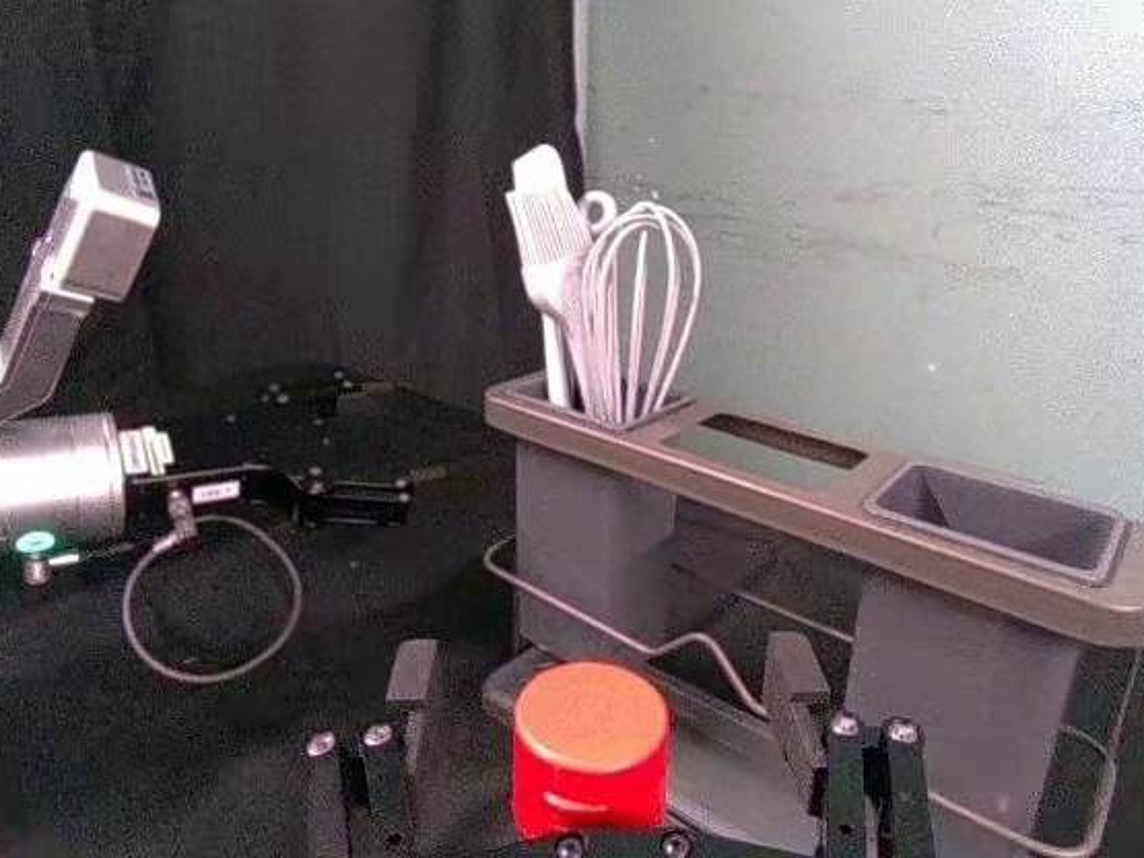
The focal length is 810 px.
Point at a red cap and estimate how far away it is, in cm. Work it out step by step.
Location: (590, 745)
Endpoints: (512, 750), (668, 750)
Size in the image = 668 - 512 = 156 px
Physical size ≈ 2.8 cm
Depth = focal length · physical size / size in the image = 810 · 2.8 / 156 = 14.5 cm
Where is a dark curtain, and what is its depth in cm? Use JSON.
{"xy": [304, 116], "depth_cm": 81.9}
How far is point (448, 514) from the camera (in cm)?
57.7
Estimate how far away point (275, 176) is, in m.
0.826
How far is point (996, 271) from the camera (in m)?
0.716
